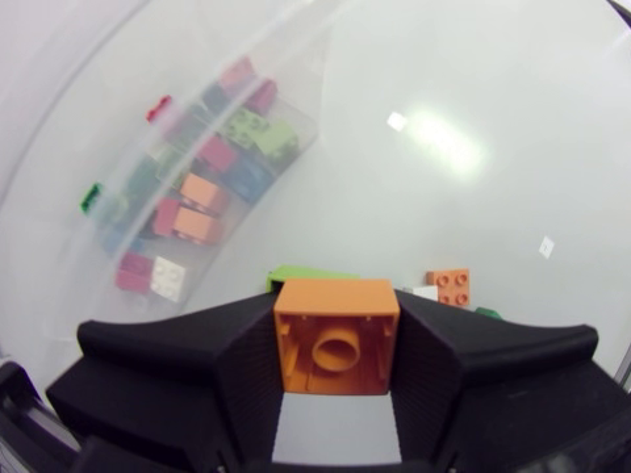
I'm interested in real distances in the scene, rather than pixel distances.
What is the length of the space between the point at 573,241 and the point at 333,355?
0.976 ft

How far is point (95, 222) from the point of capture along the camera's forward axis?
3.04 inches

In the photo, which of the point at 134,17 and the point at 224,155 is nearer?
the point at 224,155

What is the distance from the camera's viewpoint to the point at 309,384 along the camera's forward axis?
0.287 ft

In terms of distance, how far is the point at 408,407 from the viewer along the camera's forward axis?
0.222 ft

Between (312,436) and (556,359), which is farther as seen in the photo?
(312,436)

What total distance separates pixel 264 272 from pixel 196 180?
130 millimetres

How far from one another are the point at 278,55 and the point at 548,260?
0.957 feet

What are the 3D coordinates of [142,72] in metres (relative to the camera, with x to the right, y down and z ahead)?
(-0.182, -0.162, 0.235)

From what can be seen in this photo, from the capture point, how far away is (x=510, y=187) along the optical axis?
23.9 cm

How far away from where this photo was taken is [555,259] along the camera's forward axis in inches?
8.90

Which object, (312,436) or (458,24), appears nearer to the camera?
(312,436)

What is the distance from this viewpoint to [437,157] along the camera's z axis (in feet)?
0.815

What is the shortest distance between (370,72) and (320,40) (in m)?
0.157

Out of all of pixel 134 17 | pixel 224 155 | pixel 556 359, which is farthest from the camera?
pixel 134 17

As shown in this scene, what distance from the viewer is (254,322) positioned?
0.217 feet

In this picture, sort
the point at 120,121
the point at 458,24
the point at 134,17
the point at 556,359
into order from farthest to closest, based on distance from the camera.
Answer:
the point at 134,17, the point at 458,24, the point at 120,121, the point at 556,359

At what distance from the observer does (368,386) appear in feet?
0.275

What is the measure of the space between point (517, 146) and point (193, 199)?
293 millimetres

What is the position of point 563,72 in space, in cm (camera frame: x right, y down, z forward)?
(32.7, -21.2, 24.6)

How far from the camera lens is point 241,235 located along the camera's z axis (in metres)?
0.255

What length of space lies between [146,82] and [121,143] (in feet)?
0.213

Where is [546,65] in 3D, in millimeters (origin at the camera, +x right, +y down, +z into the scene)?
(296, -217, 250)
